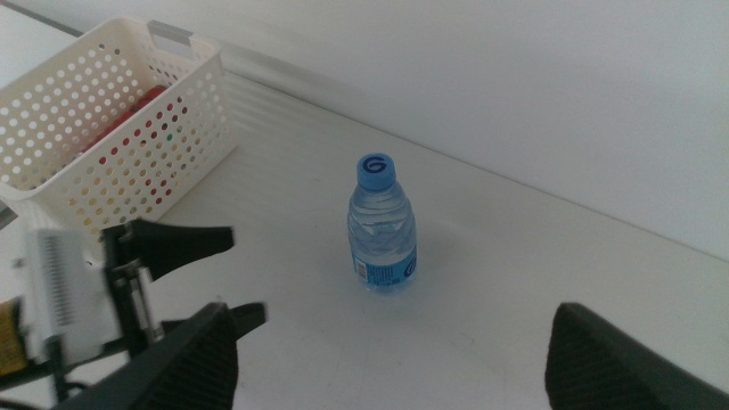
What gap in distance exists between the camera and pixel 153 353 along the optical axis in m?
0.092

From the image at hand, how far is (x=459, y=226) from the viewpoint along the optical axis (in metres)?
0.573

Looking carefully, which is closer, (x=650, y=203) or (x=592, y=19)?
(x=592, y=19)

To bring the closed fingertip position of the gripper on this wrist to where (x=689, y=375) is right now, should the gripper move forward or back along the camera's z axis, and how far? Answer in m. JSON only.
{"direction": "back", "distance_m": 0.034}

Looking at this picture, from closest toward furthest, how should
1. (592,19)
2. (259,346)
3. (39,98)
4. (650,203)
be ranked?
(592,19) → (259,346) → (650,203) → (39,98)

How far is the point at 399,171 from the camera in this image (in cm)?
63.5

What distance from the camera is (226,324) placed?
0.111m

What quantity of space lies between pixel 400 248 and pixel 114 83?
1.485 ft

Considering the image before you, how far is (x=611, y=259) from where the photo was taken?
0.531 meters

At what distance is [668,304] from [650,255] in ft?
0.186

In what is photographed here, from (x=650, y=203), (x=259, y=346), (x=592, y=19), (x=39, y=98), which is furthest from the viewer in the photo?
(x=39, y=98)

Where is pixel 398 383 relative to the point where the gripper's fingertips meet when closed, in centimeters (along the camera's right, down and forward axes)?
(2.9, 12.5, 34.2)

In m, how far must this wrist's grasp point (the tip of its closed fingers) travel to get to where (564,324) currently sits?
0.038

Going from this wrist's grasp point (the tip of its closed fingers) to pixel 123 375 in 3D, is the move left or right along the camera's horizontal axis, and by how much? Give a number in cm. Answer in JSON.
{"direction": "left", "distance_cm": 4.6}

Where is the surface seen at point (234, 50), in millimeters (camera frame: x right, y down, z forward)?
(-179, -228, 750)

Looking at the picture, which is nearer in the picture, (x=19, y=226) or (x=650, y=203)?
(x=650, y=203)

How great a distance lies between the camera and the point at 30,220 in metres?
0.541

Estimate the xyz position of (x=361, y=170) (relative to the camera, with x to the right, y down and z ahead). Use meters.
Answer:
(0.003, -0.030, 0.408)

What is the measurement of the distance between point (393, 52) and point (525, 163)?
0.638 feet

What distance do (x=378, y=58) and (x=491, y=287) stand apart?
28.8 centimetres

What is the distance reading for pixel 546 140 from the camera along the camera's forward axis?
1.786ft

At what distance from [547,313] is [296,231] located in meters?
0.276

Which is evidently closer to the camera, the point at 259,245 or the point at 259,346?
the point at 259,346

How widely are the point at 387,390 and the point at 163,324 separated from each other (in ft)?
0.679

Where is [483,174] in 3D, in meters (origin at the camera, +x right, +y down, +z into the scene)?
(0.152, -0.040, 0.620)

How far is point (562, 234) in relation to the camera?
556 mm

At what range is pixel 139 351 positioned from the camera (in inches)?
12.74
